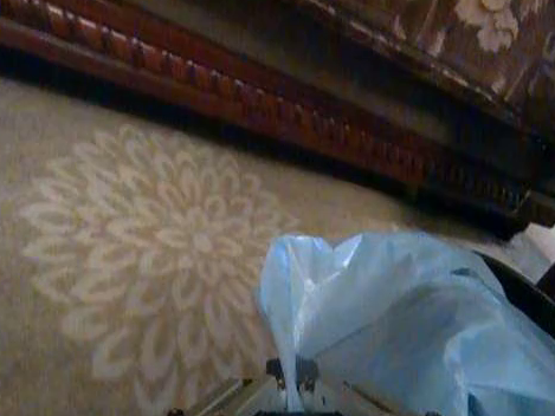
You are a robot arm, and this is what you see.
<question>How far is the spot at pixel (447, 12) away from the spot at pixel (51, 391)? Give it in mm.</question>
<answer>646 mm</answer>
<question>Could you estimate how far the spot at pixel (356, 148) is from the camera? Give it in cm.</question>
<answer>79.1 cm</answer>
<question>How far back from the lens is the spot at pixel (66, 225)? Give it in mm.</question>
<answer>465 mm</answer>
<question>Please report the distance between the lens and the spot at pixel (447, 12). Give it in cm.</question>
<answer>61.1 cm</answer>
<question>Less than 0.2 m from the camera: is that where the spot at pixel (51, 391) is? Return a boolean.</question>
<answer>false</answer>
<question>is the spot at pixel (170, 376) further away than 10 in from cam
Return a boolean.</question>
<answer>true</answer>
